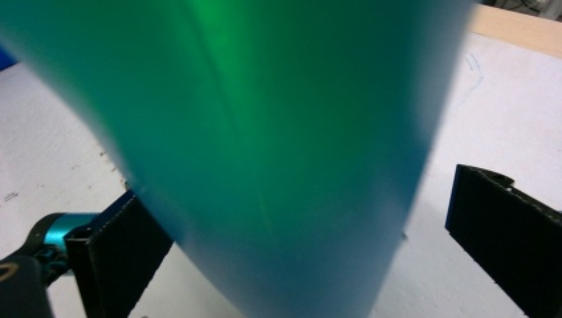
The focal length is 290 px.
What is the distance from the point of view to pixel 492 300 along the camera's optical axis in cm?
12.5

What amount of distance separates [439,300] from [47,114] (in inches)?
12.54

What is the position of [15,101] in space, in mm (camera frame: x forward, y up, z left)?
(269, 55, 249)

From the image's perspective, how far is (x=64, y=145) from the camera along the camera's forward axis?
223 mm

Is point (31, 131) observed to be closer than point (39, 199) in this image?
No

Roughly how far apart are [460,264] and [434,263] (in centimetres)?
1.2

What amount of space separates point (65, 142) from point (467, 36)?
33.7 centimetres

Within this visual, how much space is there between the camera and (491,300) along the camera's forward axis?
0.411 ft

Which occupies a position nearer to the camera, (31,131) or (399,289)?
(399,289)

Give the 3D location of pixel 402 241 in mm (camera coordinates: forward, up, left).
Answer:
(142, -41, -60)

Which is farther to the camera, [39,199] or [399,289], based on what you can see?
[39,199]

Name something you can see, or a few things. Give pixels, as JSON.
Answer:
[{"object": "bottle", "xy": [265, 147]}]

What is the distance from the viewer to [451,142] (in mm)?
177

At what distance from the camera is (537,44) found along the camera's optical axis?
0.721 ft

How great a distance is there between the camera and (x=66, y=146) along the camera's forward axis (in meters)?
0.22

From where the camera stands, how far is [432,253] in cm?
14.0

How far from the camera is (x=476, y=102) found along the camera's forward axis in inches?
7.63
